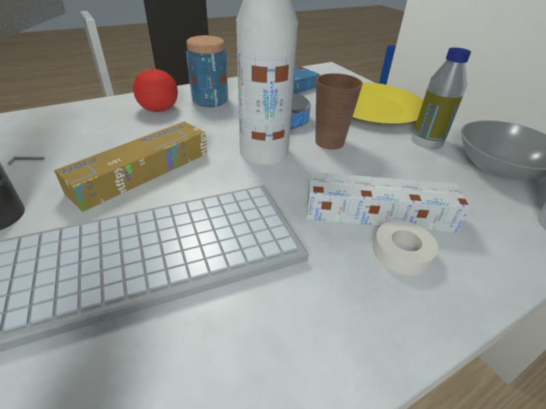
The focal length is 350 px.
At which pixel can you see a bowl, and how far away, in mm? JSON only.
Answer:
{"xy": [506, 148], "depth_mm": 558}

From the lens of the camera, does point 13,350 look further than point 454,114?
No

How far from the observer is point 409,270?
35.7cm

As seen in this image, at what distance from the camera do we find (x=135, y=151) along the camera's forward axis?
0.458 metres

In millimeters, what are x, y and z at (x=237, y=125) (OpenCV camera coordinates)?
(-63, -138, 608)

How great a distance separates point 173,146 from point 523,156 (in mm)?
532

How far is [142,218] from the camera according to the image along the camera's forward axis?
1.276ft

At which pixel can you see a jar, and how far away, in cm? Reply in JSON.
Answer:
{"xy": [207, 70], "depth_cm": 61.3}

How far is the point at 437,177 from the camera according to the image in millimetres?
505

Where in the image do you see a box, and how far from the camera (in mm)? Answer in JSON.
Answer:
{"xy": [130, 165], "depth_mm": 439}

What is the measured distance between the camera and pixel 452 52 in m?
0.491

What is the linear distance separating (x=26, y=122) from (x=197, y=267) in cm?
47.2

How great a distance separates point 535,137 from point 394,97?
264 millimetres

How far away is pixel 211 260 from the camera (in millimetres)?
345

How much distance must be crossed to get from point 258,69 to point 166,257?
25.0 cm

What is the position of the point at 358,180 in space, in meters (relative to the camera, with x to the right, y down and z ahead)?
(0.104, -0.029, 0.421)

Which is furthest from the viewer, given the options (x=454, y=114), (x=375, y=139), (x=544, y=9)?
(x=544, y=9)

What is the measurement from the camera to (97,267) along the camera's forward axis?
0.333 metres

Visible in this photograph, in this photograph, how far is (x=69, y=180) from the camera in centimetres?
40.3

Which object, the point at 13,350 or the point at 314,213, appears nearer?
the point at 13,350
